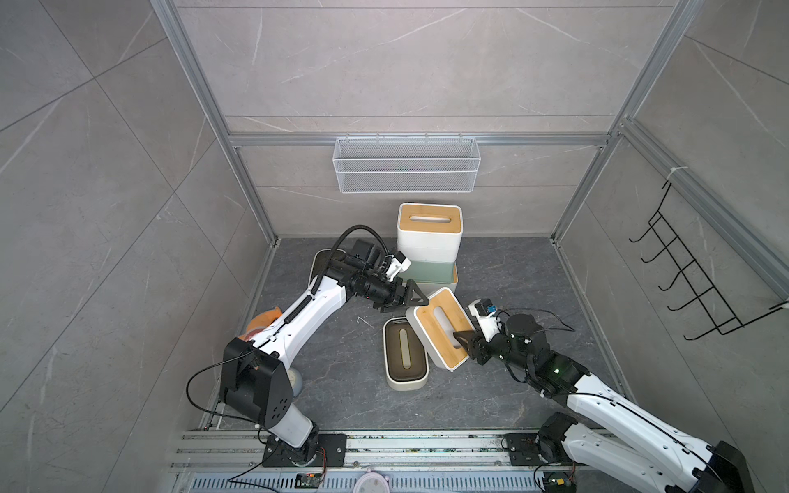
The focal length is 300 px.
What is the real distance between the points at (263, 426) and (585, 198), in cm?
119.5
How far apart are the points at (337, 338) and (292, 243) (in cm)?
48.4
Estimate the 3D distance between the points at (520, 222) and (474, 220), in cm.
19.3
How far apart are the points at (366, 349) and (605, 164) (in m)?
0.985
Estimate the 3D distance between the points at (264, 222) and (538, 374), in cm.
107.4
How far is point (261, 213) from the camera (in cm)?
114.1
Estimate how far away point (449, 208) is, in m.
0.876
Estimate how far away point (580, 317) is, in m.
1.000
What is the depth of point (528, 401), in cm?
83.2
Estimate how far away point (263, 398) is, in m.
0.430
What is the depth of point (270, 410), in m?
0.440
